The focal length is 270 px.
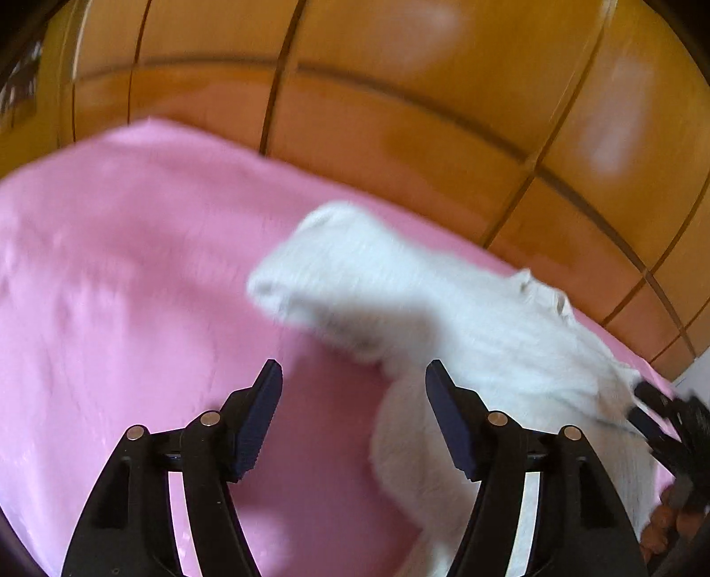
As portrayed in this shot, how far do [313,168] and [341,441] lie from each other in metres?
0.406

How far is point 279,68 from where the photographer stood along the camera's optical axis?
0.320m

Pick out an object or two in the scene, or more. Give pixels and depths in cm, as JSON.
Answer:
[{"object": "pink cloth", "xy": [123, 266], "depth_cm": 17.0}, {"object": "small white ribbed garment", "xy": [443, 320], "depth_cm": 21.9}]

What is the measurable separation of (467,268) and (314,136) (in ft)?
1.011

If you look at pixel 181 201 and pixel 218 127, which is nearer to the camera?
pixel 181 201

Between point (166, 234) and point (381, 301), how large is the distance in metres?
0.204

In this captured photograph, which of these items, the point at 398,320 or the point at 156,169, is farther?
the point at 156,169

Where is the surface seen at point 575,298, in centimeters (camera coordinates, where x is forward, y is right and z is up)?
(44.8, 47.0, -1.8)

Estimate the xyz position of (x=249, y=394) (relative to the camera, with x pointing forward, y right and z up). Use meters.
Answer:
(0.084, -0.036, -0.036)

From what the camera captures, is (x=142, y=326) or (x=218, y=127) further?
(x=218, y=127)

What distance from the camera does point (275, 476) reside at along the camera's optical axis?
4.64 inches

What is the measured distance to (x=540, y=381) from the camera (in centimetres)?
21.2

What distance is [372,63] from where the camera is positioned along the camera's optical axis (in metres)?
0.300

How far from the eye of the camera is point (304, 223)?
9.52 inches

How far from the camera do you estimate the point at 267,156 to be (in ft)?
1.374

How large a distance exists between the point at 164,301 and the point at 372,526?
0.201 meters

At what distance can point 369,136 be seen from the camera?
374 millimetres

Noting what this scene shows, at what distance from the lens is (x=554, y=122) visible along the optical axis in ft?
0.909
